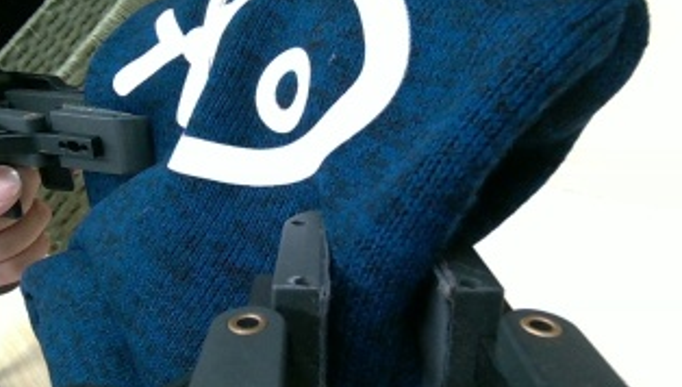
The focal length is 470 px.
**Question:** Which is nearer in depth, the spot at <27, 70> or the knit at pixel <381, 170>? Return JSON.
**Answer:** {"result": "knit at pixel <381, 170>"}

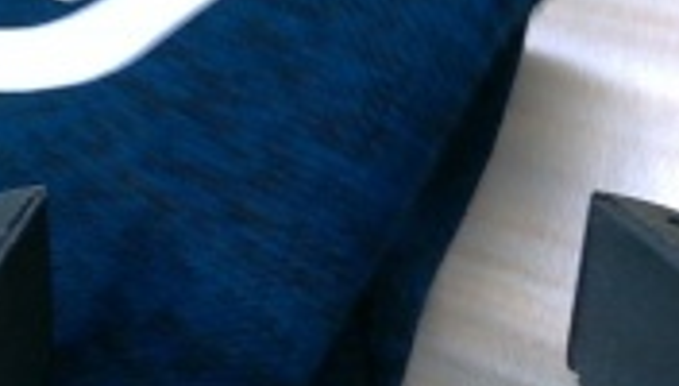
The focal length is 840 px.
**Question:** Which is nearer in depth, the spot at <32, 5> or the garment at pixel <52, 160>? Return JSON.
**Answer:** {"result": "garment at pixel <52, 160>"}

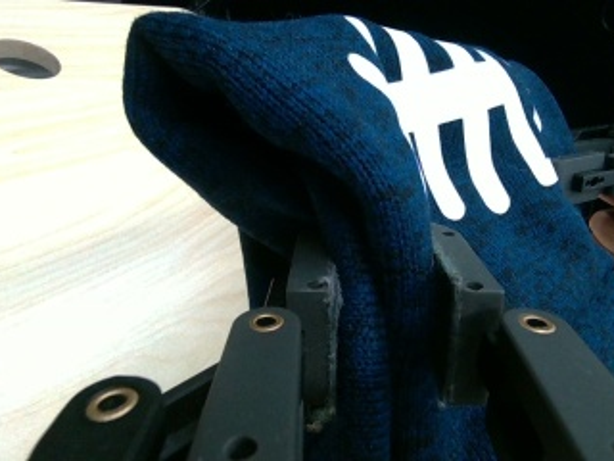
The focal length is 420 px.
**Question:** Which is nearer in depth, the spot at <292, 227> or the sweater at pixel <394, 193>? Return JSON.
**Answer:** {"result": "sweater at pixel <394, 193>"}

